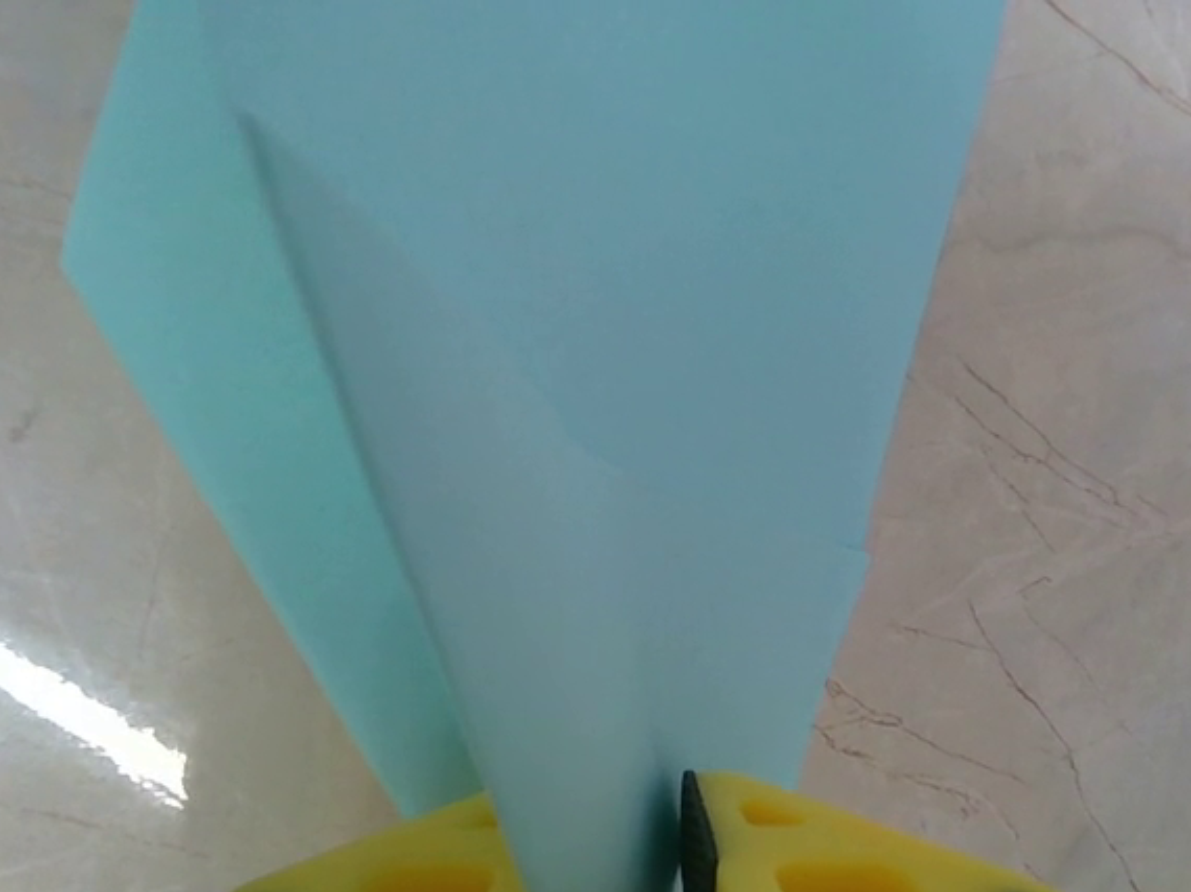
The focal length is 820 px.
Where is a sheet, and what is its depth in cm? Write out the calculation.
Position in the image: (590, 314)
Edge pixels: (102, 326), (867, 520)
Size in the image = √((867 - 102)² + (520 - 326)²) = 789 px
Actual size ≈ 9.0 cm
Distance from the camera = focal length · actual size / size in the image = 820 · 9.0 / 789 = 9.4 cm
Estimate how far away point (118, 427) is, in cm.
8.5
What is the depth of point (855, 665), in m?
0.11
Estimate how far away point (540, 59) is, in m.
0.09
